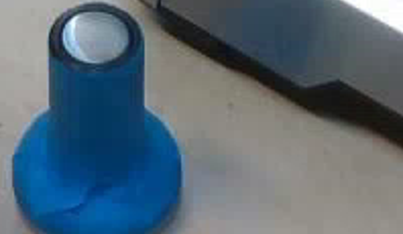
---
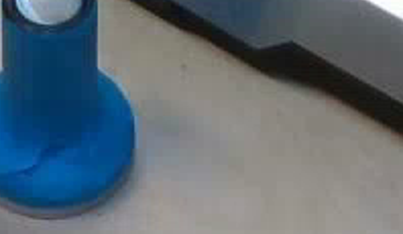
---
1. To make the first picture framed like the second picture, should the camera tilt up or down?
down
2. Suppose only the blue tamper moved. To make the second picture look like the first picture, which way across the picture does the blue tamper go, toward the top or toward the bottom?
toward the bottom
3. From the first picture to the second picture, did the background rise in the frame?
yes
